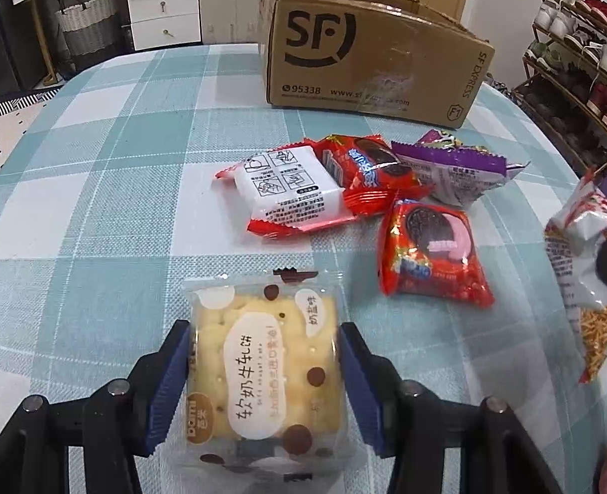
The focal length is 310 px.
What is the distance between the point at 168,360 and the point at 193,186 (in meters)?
0.171

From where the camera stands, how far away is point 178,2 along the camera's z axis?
119.6 centimetres

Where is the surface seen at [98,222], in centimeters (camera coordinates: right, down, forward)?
(-15.1, -1.9, 19.2)

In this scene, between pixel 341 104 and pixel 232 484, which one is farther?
pixel 341 104

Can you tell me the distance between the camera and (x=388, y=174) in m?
0.206

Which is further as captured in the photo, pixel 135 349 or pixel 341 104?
pixel 341 104

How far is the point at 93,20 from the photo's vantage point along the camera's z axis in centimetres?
111.8

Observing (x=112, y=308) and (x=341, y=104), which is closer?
(x=112, y=308)

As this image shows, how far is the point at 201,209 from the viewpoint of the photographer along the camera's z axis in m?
0.213

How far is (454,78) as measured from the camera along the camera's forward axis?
0.930 feet

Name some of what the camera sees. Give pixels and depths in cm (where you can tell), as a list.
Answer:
- shoe rack (583, 60)
- open SF cardboard box (368, 48): 25.4 cm
- clear-wrapped cracker pack (264, 374)
- table (73, 213): 19.3 cm

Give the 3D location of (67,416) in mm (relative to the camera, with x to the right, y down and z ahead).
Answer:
(-60, 45, 54)

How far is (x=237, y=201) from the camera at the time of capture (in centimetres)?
22.2

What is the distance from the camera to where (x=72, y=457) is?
0.100 metres

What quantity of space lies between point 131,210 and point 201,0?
1652 mm

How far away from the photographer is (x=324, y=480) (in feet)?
0.415

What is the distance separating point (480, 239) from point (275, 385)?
8.40 inches

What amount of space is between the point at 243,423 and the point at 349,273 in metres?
0.130
